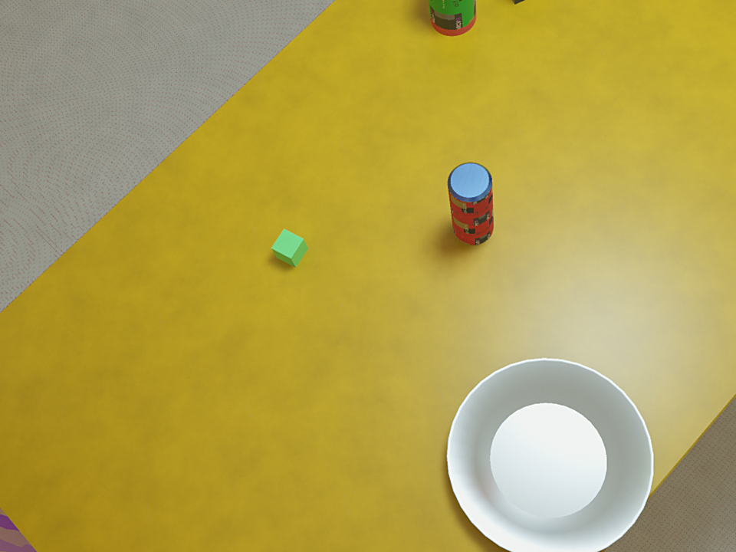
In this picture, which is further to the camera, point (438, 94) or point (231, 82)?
point (231, 82)

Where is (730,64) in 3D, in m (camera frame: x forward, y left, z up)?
(1.263, -0.490, 0.287)

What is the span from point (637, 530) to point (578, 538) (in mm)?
942

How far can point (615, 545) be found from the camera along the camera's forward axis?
1.902 m

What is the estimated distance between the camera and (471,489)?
108.3 centimetres

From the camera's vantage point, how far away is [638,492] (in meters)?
1.052

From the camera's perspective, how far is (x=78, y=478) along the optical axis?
117.0 cm

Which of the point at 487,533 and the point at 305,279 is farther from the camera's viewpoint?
the point at 305,279

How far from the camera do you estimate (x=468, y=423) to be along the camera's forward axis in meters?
1.111

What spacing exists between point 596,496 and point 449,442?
0.582 ft

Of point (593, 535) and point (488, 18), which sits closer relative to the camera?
point (593, 535)

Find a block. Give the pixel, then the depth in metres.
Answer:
[290,248], 1.215 metres

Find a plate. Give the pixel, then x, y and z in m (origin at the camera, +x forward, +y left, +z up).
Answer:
(550, 458), at (1.096, -0.214, -0.214)

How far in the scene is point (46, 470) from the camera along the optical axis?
1.180 m

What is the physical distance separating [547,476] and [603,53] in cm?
59.3

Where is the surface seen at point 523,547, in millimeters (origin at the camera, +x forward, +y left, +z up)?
(1046, -174, -304)

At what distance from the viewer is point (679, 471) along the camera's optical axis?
1.939 meters

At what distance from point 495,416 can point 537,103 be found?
0.443 metres

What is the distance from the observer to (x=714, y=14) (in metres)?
1.296
